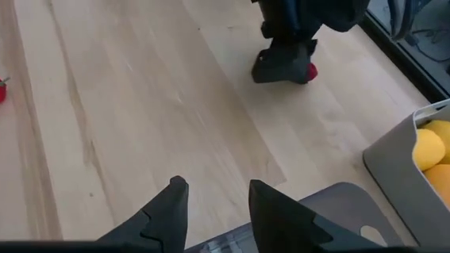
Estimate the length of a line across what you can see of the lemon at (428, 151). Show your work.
True size ≈ 4.4 cm
Endpoints: (428, 130), (428, 168)
Size in the image = 168 - 130 = 38 px
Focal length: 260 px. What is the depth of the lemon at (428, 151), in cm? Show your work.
Distance from the camera = focal length * true size / size in the image = 260 * 4.4 / 38 = 30.1 cm
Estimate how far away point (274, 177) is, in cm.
29.0
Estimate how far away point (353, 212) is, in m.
0.208
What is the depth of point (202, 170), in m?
0.280
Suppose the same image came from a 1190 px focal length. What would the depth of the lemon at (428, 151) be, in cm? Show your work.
Distance from the camera = focal length * true size / size in the image = 1190 * 4.4 / 38 = 137.8 cm
